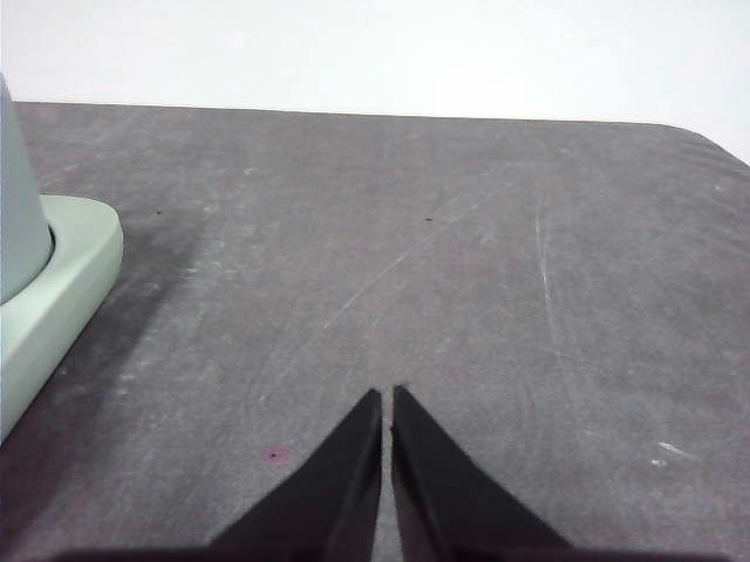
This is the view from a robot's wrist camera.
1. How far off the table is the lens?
8.2in.
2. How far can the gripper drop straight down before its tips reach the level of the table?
4.5in.
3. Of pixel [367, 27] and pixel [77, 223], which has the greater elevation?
Pixel [367, 27].
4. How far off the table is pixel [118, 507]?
0.0in.
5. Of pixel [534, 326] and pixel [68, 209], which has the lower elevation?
Pixel [534, 326].
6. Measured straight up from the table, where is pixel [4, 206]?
3.7in.
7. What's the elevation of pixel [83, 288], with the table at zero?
1.7in.
